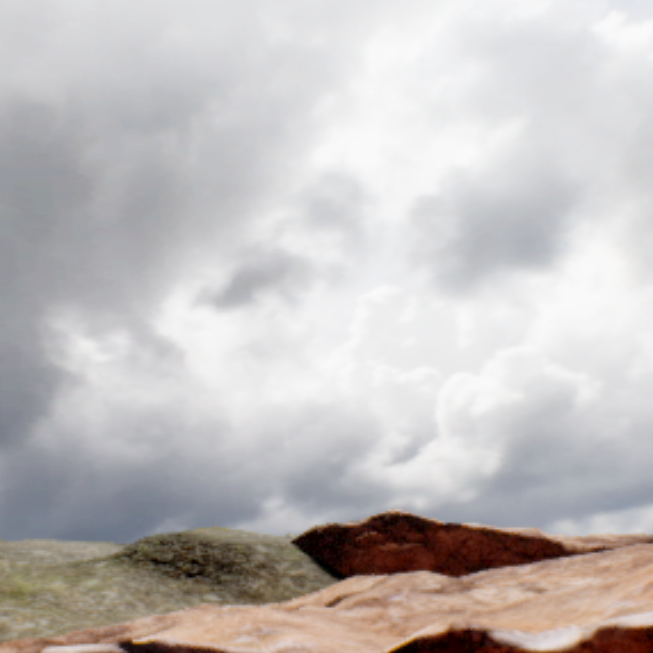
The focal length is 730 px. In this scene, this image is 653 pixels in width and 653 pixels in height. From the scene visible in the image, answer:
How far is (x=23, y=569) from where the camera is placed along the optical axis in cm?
5956

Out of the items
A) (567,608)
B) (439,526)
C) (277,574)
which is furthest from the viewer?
(439,526)

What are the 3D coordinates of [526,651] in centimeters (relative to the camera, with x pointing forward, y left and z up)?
(1660, -426, -723)

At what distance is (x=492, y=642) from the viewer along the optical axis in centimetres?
1697

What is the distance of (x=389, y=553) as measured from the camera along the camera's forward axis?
63.7m

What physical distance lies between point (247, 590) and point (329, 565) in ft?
38.8

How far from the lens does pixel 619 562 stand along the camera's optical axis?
43.6 meters

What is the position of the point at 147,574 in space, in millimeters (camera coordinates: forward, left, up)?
(58434, 15106, -20637)

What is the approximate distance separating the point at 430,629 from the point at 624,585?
306 inches

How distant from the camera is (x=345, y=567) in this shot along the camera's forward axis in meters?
64.0

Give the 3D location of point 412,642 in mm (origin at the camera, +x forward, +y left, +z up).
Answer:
(17166, -1864, -7402)

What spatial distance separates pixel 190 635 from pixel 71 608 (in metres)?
31.7

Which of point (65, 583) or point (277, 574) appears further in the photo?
point (277, 574)

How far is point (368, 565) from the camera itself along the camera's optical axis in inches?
2495

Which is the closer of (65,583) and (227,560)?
(65,583)

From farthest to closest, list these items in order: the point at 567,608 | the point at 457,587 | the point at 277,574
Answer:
1. the point at 277,574
2. the point at 457,587
3. the point at 567,608

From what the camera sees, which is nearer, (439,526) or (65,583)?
(65,583)

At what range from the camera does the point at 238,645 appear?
19129 mm

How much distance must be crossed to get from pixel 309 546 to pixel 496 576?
2371 cm

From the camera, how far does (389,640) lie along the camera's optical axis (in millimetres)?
23219

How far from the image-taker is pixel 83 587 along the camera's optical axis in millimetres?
52592

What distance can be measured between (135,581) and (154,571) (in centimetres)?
329

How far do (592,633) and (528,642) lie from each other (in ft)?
4.47
